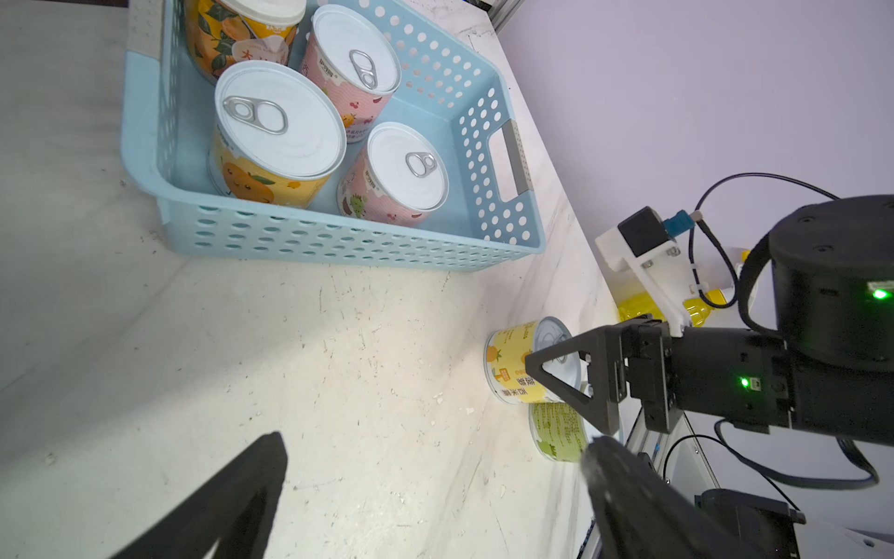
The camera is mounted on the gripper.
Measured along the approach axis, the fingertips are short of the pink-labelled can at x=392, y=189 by 6.7 in.
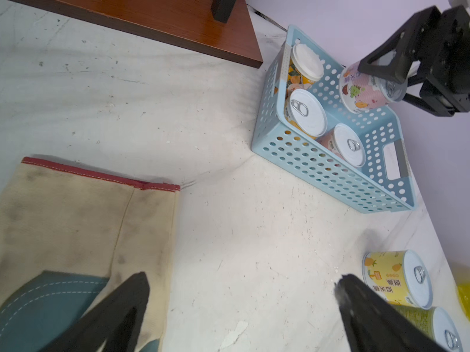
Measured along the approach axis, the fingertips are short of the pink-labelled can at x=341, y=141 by 9.6 in.
